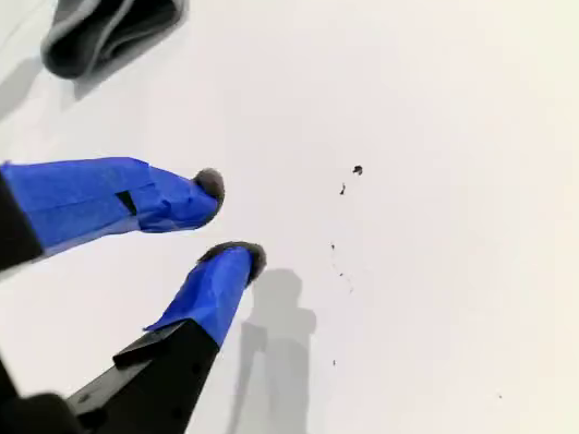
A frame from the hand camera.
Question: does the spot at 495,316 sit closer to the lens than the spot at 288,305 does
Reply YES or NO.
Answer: YES

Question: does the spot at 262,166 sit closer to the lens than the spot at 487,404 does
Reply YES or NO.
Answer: NO

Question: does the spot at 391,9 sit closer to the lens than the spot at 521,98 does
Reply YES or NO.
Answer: NO

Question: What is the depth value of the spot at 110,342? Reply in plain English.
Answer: Its depth is about 0.196 m.

